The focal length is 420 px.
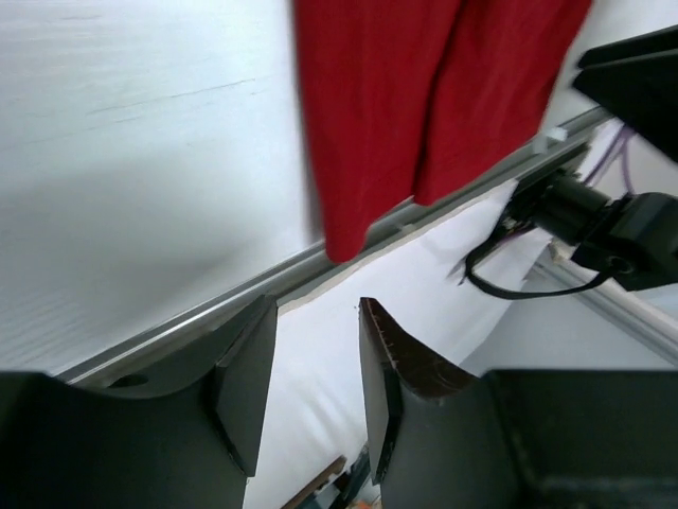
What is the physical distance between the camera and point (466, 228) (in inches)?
14.05

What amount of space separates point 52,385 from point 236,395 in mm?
58

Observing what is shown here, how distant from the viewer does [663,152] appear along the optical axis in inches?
9.56

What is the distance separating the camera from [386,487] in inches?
3.34

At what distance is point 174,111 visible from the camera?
0.12 meters

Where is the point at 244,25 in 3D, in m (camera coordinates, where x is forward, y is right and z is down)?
(0.116, -0.024, -0.065)

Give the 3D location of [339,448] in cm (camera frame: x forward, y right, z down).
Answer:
(57.4, 1.2, 26.2)

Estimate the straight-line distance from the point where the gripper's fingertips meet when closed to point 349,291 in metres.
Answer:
0.12

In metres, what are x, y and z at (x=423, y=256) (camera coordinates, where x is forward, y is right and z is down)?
(0.325, 0.072, -0.002)

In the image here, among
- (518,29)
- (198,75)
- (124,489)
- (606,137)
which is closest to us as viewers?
(124,489)

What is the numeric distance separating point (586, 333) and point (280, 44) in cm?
83.8

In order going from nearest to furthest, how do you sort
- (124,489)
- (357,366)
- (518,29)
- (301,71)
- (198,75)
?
1. (124,489)
2. (198,75)
3. (301,71)
4. (518,29)
5. (357,366)

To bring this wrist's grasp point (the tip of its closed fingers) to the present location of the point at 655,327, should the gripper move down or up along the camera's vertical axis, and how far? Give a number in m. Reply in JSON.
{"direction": "down", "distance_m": 0.094}

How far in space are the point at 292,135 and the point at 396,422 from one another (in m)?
0.12

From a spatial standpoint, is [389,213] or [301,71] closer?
[301,71]

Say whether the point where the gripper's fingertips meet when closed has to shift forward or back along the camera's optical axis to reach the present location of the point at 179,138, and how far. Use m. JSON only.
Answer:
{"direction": "back", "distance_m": 0.026}

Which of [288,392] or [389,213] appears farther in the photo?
[288,392]

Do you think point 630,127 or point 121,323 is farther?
point 630,127

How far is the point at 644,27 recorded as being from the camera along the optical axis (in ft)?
1.20

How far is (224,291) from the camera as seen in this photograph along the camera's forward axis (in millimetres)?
184

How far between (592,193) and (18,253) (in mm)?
466

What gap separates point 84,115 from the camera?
0.10m

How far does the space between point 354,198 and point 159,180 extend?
8.9 centimetres

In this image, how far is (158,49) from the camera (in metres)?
0.10

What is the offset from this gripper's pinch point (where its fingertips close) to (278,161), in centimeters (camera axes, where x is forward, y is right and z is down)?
(0.8, -1.5, -5.3)

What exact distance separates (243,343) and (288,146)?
0.279 feet

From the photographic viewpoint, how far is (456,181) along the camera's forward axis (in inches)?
9.75
